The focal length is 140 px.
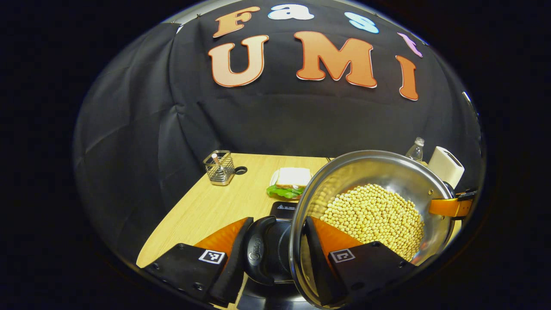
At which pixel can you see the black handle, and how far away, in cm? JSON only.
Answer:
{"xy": [258, 249], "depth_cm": 8.5}

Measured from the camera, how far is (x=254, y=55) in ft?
1.39

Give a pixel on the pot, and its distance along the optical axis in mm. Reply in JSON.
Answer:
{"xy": [369, 215], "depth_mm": 147}

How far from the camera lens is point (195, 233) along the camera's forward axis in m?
0.27

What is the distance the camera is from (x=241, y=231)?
100 mm

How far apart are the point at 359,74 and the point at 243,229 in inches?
24.97

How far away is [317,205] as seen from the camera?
16.8cm

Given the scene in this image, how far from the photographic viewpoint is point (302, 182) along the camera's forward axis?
39.0 centimetres

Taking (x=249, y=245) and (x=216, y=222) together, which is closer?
(x=249, y=245)

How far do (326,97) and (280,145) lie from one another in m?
0.34

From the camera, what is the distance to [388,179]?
7.24 inches

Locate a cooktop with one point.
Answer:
(284, 209)

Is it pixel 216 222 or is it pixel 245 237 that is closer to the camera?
pixel 245 237

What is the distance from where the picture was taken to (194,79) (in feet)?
1.69

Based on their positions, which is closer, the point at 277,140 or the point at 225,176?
the point at 225,176

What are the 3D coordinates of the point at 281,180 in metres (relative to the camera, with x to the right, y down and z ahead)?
(0.017, 0.086, 0.409)

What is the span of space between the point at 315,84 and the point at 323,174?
18.25 inches

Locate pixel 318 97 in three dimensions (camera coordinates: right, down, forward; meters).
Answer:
(0.170, -0.263, 0.487)

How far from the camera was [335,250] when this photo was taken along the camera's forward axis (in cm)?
6.4

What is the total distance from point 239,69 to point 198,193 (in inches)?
23.08
